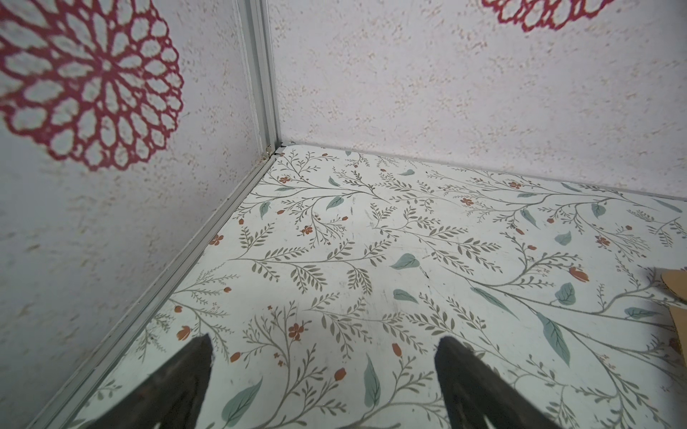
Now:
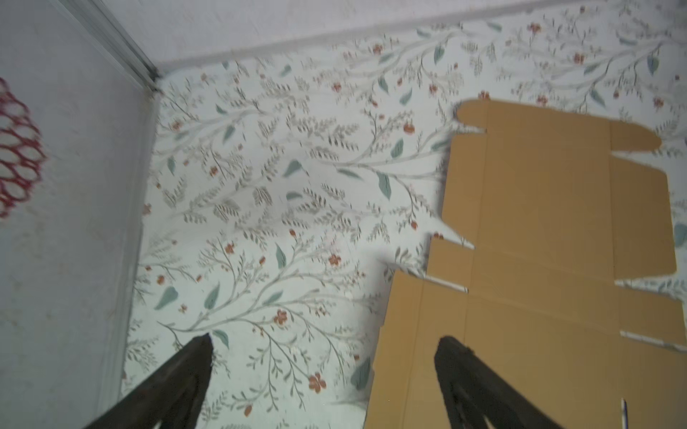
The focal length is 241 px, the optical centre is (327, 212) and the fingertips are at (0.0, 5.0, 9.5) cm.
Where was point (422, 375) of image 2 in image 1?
out of view
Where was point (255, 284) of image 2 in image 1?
[318, 414]
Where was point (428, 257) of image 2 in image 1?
out of view
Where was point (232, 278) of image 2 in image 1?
[284, 383]
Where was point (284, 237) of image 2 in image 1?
[383, 352]
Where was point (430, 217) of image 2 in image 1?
out of view
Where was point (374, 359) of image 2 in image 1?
out of view
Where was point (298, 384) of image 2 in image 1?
out of view
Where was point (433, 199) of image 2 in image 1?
[662, 400]
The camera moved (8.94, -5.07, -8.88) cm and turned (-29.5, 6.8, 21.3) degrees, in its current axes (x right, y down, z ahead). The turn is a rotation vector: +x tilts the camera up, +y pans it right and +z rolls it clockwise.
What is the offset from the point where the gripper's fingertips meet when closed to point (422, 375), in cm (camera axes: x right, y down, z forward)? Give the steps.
Match in image 1: out of view, so can't triangulate
Depth by eye ~ 25.1 cm
Right of the camera ~ 10.0 cm
Down from the camera ~ 16.0 cm
Offset = (right, down, depth) - fingertips = (10.0, 16.0, 25.1) - (0.0, 5.0, 9.5) = (10.0, 11.0, 15.6) cm
Is that point where the fingertips would close? no
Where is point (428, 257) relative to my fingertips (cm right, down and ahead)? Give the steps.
Match in image 1: out of view, so can't triangulate
Depth by eye ~ 28.1 cm
Right of the camera ~ 11.9 cm
Down from the camera ~ 5.0 cm
Offset = (right, down, depth) - fingertips = (11.9, 5.0, 28.1) - (0.0, 5.0, 9.5) = (11.9, 0.0, 18.6) cm
Is that point where the fingertips would close? no
